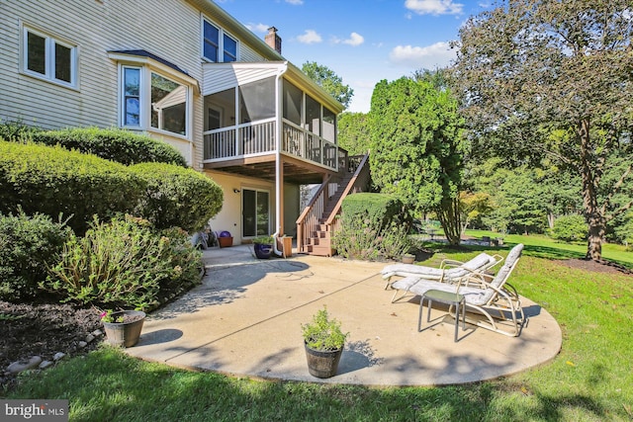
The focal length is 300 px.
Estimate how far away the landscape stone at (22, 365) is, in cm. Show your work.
Endpoints: (7, 370), (41, 359)
Real size ≈ 31.3 cm
Size in pixels = sqrt((41 - 7)^2 + (370 - 359)^2) = 36 px
Depth = focal length * real size / size in pixels = 300 * 31.3 / 36 = 260.8 cm
